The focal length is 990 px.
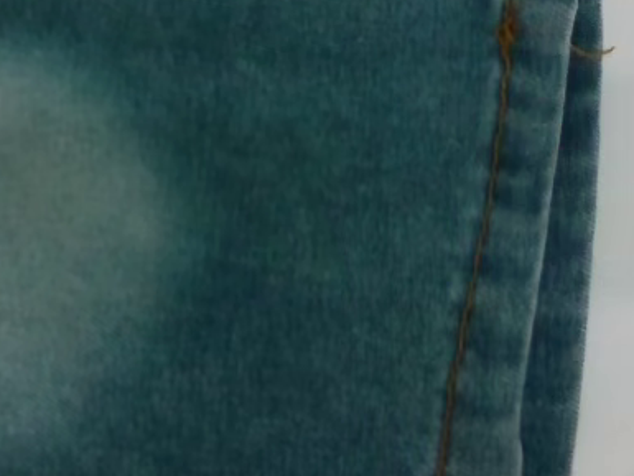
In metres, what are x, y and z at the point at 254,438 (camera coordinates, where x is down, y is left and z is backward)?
(0.044, 0.014, -0.221)

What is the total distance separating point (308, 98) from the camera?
0.242m

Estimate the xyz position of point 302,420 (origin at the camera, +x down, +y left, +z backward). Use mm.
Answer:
(40, 3, -222)

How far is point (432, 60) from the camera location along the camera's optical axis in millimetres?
240

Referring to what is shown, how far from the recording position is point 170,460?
0.725 ft

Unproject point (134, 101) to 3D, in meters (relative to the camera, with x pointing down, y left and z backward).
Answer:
(-0.034, 0.045, -0.243)

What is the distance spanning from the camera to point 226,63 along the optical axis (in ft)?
0.798

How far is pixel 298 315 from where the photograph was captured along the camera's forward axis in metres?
0.231

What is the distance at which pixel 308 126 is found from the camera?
241 millimetres

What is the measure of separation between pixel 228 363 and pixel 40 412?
4.3cm

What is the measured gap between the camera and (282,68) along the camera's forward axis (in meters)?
0.243

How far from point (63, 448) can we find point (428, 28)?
5.08 inches

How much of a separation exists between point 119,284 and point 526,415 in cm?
9.6

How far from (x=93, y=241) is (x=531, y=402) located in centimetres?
10.6

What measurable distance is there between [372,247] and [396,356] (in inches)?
1.00

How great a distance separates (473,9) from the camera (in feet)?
0.786

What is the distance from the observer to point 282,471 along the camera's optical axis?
219mm
